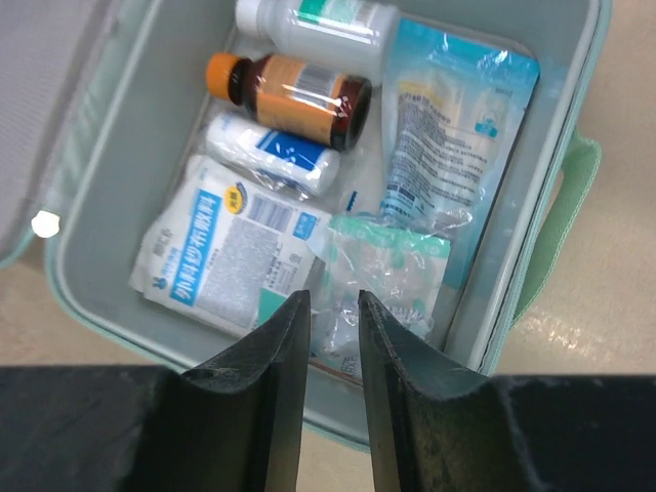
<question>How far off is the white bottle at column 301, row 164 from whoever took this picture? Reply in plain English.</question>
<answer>238 millimetres from the camera.</answer>
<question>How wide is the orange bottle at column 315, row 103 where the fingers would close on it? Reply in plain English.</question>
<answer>The orange bottle at column 315, row 103: about 42 millimetres.</answer>
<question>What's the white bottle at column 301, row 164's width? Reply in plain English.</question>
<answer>Best guess: 27 millimetres.</answer>
